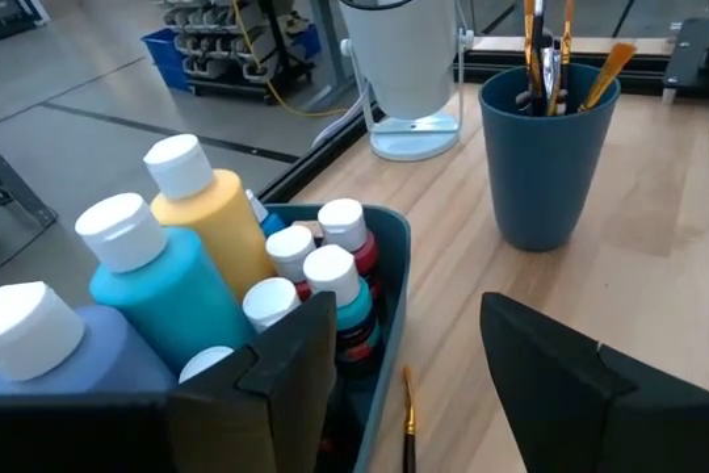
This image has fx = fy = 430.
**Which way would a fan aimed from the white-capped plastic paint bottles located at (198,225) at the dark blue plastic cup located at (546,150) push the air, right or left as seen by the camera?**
Right.

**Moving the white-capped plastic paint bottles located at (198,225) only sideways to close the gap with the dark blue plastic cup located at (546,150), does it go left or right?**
Right.

